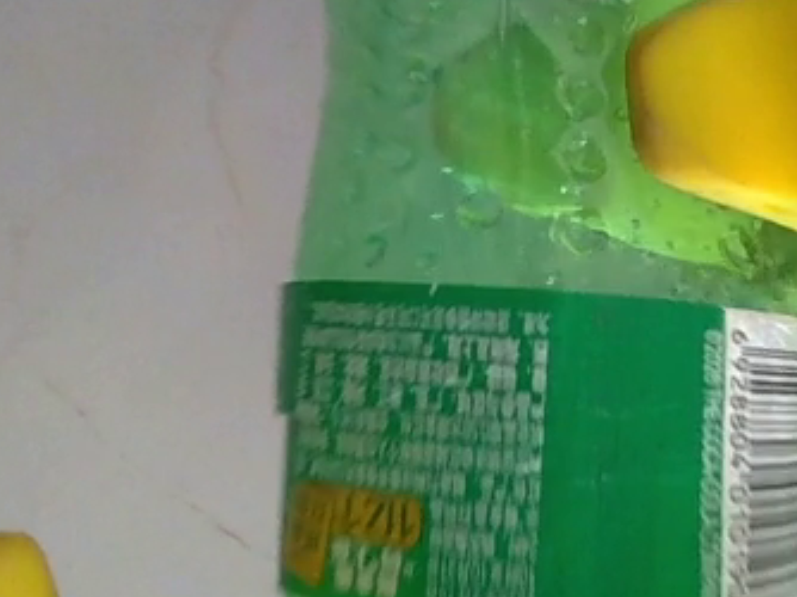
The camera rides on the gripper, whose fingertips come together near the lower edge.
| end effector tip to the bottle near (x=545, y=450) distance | 1.7 centimeters |
